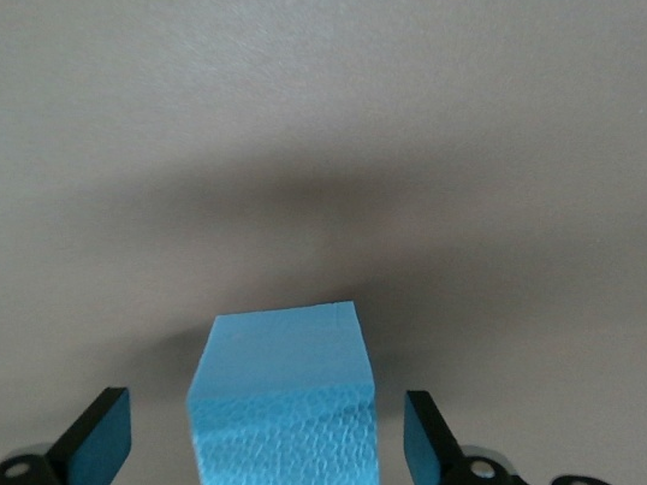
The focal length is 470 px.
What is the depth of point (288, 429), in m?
0.128
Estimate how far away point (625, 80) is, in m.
0.160
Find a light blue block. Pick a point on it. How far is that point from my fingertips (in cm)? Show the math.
Where the fingertips would meet: at (269, 399), depth ≈ 16.4 cm
Light blue block: at (283, 389), depth ≈ 12.7 cm
Forward = object depth - fingertip depth = 12.7 - 16.4 = -3.7 cm
Right of the fingertips ≈ 0.6 cm
Down from the fingertips ≈ -1.7 cm
Total distance = √(forward² + right² + down²) = √((-3.7)² + 0.6² + (-1.7)²) = 4.1 cm
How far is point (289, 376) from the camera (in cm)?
13.4
